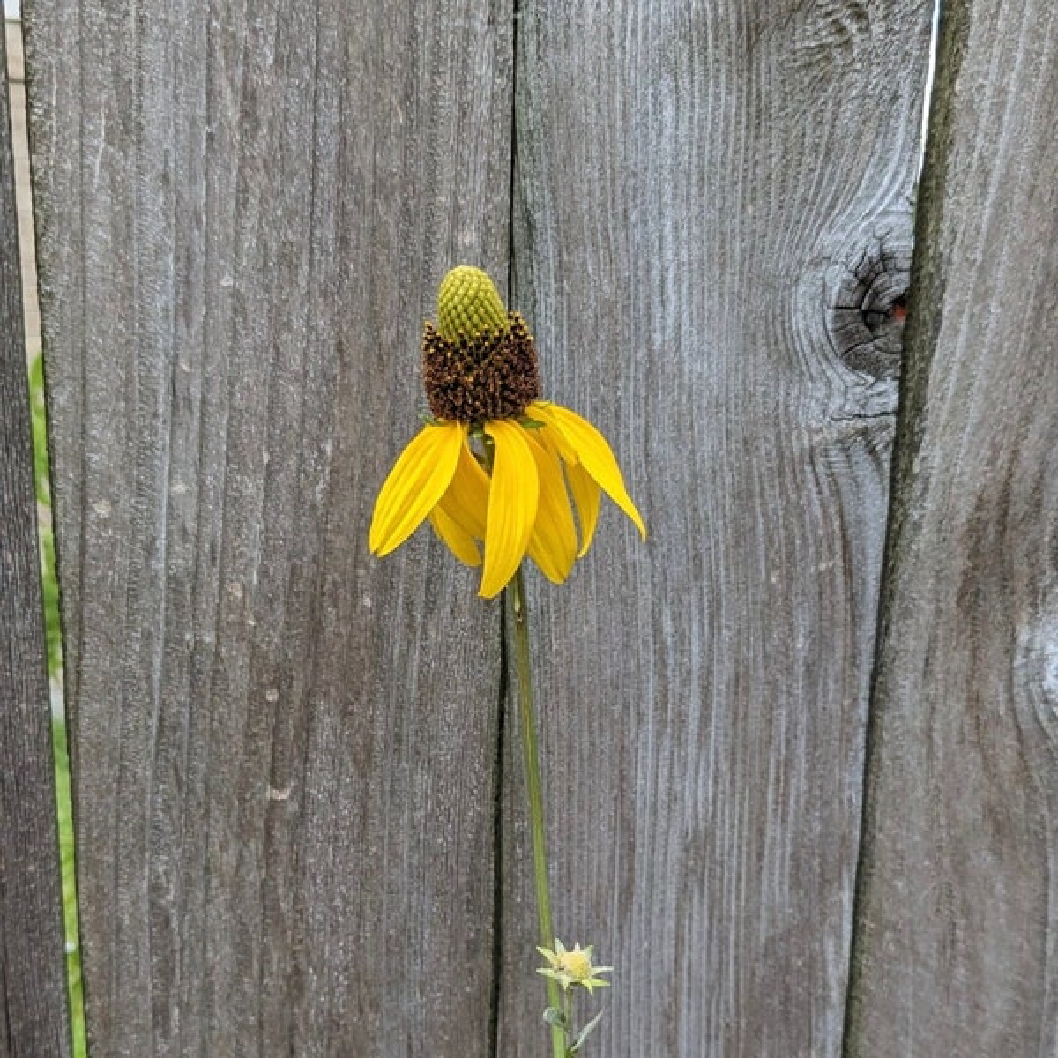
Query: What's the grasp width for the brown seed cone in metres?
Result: 0.03
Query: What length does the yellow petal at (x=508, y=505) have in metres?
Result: 0.04
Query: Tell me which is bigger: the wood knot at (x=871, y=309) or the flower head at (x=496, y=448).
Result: flower head
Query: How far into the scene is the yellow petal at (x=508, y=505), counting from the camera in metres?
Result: 0.37
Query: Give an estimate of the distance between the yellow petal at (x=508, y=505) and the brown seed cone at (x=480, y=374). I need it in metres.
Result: 0.04
